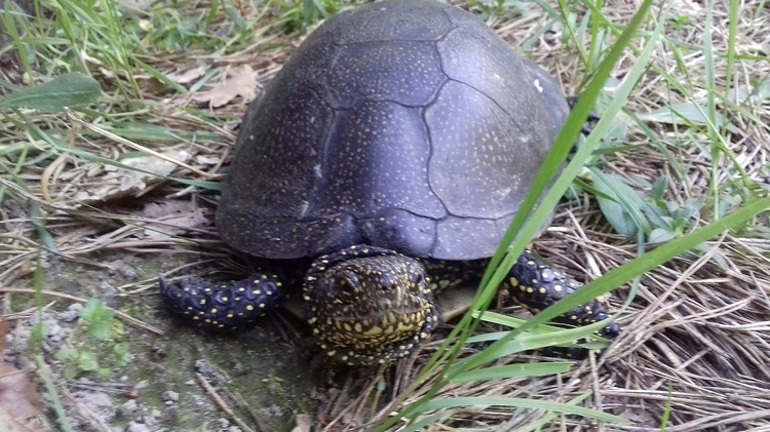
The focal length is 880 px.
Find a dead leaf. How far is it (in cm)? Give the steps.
Location: (127, 179)
Edge pixels: (74, 198), (190, 155)
Apparent size = √((190 − 74)² + (198 − 155)²) = 124 px
True size ≈ 5.0 cm
Distance = focal length × true size ÷ apparent size = 880 × 5.0 ÷ 124 = 35.5 cm
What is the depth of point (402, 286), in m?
0.286
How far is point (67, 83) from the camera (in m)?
0.320
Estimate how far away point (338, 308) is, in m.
0.295
